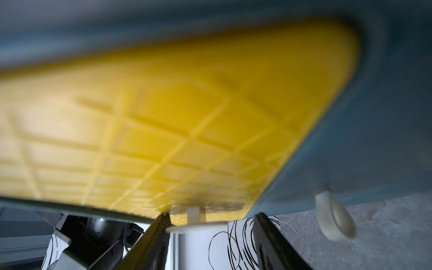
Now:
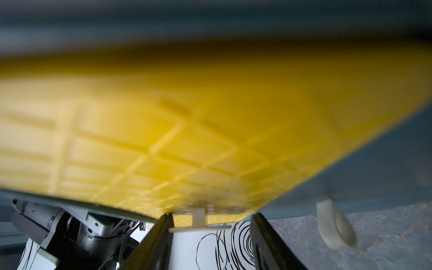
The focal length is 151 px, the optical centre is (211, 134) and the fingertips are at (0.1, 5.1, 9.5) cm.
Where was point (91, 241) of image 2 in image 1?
[101, 221]
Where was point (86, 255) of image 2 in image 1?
[95, 236]
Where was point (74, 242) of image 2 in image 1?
[84, 225]
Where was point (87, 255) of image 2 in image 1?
[97, 236]
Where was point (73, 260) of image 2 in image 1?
[83, 243]
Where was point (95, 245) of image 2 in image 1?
[104, 225]
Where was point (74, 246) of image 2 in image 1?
[84, 228]
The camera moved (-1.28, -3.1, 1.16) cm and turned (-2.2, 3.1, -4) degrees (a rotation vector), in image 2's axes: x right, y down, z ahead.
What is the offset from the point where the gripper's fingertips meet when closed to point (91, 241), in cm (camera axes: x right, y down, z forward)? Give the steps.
Same point in image 1: (101, 221)
Lens distortion: small
Corrected for the turn = (101, 221) rotated by (2.2, -3.1, 4) degrees = (85, 209)
Shift in y = 209 − 241 = -32 px
Pixels from centre = 209 − 134 = 75 px
Depth = (focal length × move down − pixels from centre × move ahead) ÷ shift = (151 × (-3.1) − 75 × 1.16) ÷ (-32) = (-468.1 − 87) ÷ (-32) = -555.1 ÷ (-32) = 17.3 cm
Right of the camera ≈ -13.8 cm
Down from the camera ≈ 11.4 cm
Offset = (right, down, depth) − fingertips = (-13.8, 11.4, 17.3) − (0.1, 5.1, 9.5) = (-13.9, 6.3, 7.8) cm
Between the fingers? no
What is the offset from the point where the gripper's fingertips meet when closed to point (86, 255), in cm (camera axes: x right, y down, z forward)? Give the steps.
Same point in image 1: (95, 236)
Lens distortion: small
Corrected for the turn = (95, 236) rotated by (2.2, -3.1, 4) degrees = (78, 223)
Shift in y = 223 − 255 = -32 px
Pixels from centre = 223 − 134 = 89 px
Depth = (focal length × move down − pixels from centre × move ahead) ÷ shift = (151 × (-3.1) − 89 × 1.16) ÷ (-32) = (-468.1 − 103.24) ÷ (-32) = -571.34 ÷ (-32) = 17.9 cm
Right of the camera ≈ -14.9 cm
Down from the camera ≈ 13.4 cm
Offset = (right, down, depth) − fingertips = (-14.9, 13.4, 17.9) − (0.1, 5.1, 9.5) = (-15.0, 8.3, 8.4) cm
Between the fingers? no
